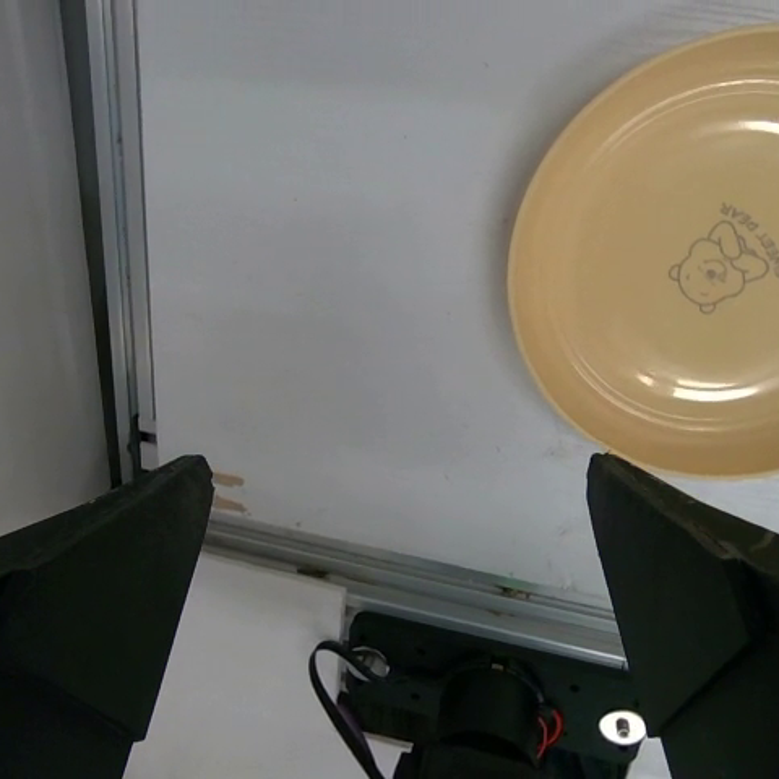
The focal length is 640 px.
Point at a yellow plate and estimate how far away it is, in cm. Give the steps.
Location: (723, 263)
Edges: (720, 34), (720, 474)
Apparent size = 474 − 34 = 440 px
Physical size ≈ 19.9 cm
Depth = focal length × physical size ÷ apparent size = 640 × 19.9 ÷ 440 = 28.9 cm
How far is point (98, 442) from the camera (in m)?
0.466
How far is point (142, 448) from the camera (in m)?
0.431
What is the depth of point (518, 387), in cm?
34.3
